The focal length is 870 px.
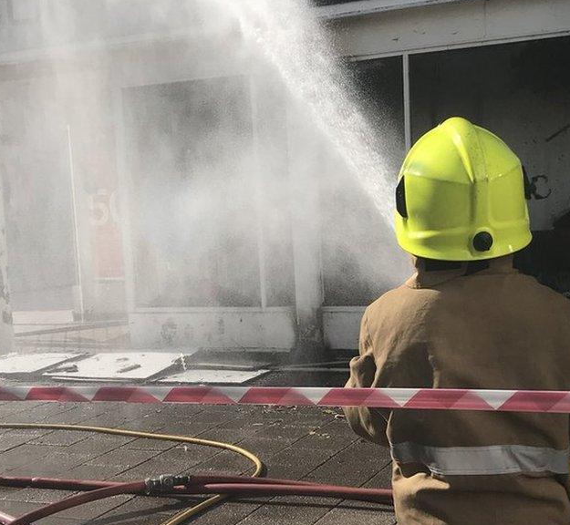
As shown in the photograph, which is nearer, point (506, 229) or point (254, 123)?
point (506, 229)

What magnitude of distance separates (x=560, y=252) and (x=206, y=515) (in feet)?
19.2

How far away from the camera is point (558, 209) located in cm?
951

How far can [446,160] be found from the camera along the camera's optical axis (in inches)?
75.7

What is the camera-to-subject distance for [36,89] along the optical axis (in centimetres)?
1091

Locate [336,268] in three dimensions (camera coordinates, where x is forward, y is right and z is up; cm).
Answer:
(902, 53, -6)

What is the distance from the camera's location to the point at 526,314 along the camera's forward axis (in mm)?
1850

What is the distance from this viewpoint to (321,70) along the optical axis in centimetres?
887

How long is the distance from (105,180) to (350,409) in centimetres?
1201

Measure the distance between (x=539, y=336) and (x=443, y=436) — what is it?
0.97ft

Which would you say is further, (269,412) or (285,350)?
(285,350)

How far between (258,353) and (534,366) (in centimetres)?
743

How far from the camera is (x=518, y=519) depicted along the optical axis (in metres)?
1.83

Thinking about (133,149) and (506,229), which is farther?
(133,149)

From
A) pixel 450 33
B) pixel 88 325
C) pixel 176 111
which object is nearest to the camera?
pixel 450 33

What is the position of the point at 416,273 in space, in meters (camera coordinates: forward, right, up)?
(2.04, 0.31, -0.03)

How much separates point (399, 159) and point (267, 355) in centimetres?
247

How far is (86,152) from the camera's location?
42.7 ft

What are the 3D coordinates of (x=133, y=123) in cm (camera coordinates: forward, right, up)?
(997, -173, 159)

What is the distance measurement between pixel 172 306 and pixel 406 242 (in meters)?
7.97

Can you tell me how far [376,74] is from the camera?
8.85 m

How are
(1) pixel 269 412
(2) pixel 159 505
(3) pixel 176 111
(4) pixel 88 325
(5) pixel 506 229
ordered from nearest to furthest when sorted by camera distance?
(5) pixel 506 229, (2) pixel 159 505, (1) pixel 269 412, (3) pixel 176 111, (4) pixel 88 325

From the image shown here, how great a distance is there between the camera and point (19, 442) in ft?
21.3
